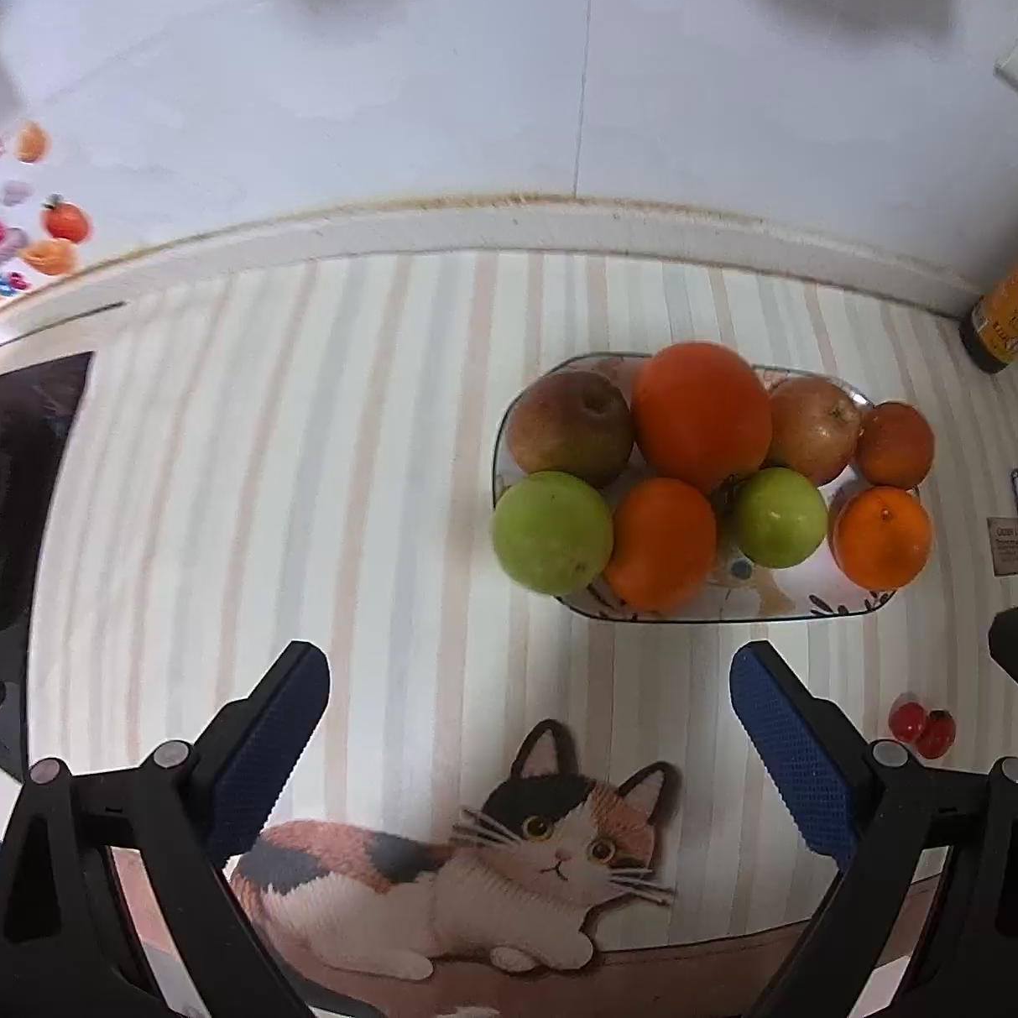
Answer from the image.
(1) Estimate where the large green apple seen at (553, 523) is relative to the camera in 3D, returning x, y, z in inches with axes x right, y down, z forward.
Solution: (0.4, 0.4, 8.3)
